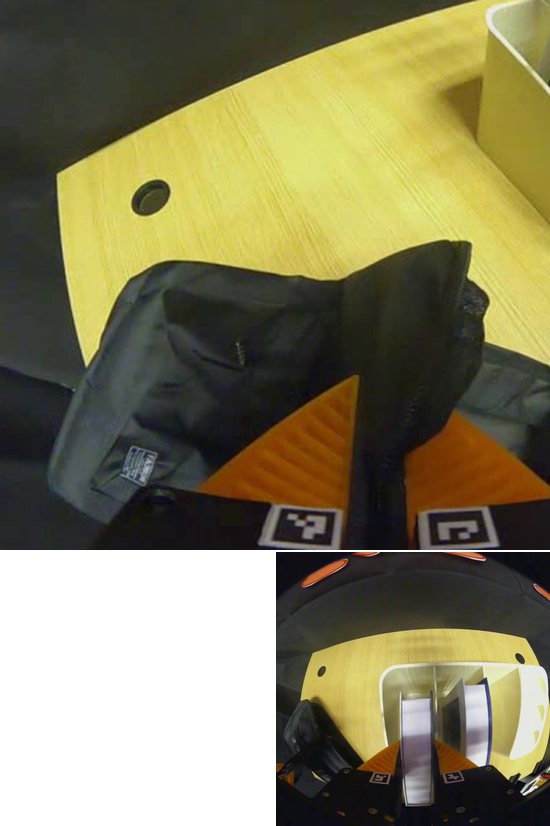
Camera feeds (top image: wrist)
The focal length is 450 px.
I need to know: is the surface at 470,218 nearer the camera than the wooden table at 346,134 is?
Yep
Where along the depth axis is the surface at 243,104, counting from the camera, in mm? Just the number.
671
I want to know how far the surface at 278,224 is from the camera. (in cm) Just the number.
55.6
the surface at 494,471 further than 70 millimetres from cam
Yep
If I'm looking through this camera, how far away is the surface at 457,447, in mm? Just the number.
102
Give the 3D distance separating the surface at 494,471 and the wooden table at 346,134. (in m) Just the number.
0.573
